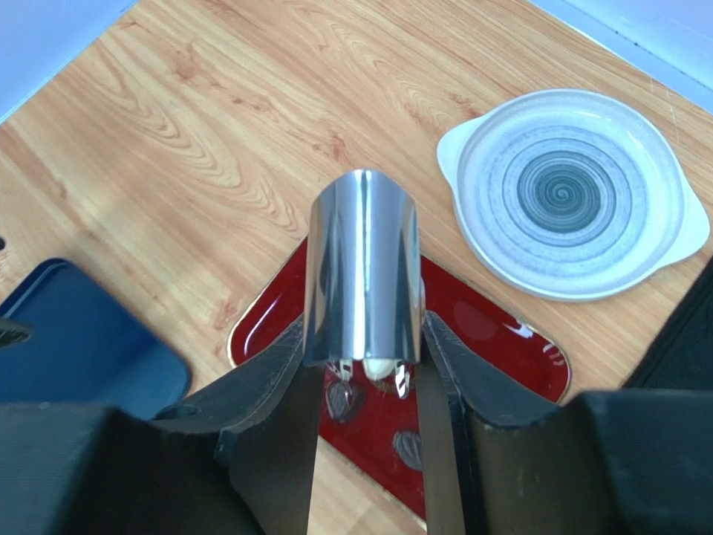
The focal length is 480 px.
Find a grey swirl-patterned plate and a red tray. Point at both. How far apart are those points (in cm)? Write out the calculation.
Grey swirl-patterned plate: pixel (579, 209), depth ≈ 40.3 cm
Red tray: pixel (520, 351), depth ≈ 38.2 cm
Gap in the image plane ≈ 13.0 cm
Depth gap = 40.3 − 38.2 = 2.1 cm
Distance = √(gap in the image plane² + depth gap²) = √(13.0² + 2.1²) = 13.2 cm
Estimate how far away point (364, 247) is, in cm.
11.7
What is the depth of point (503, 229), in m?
0.404
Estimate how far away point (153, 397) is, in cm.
40.1
